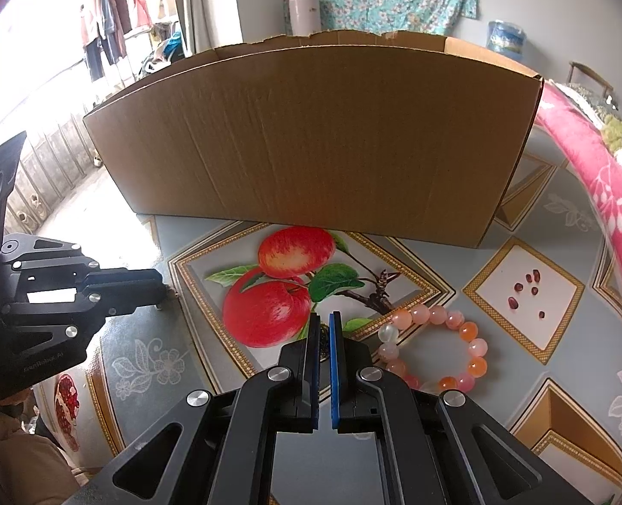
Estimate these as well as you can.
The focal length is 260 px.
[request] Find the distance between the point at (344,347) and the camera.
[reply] about 9 centimeters
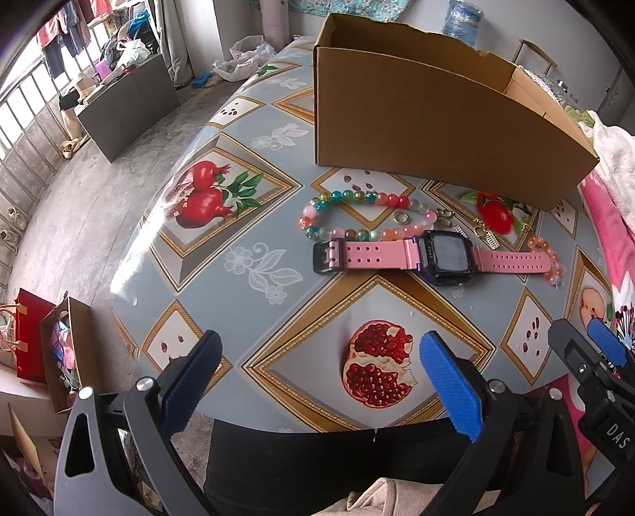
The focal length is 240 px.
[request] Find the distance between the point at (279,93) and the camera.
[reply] about 26 centimeters
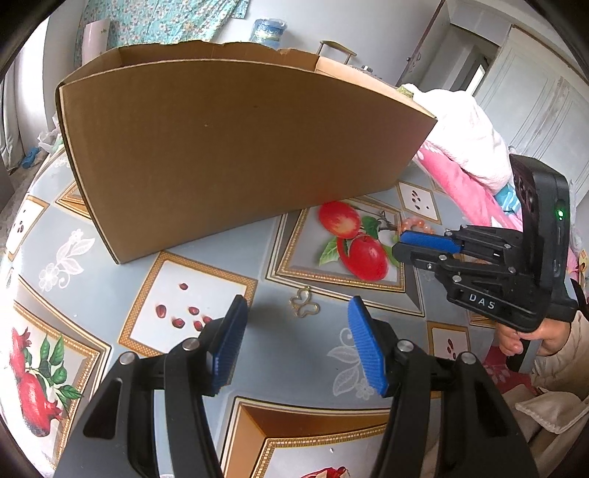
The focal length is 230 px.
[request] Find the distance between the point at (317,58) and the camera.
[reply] about 25 centimeters
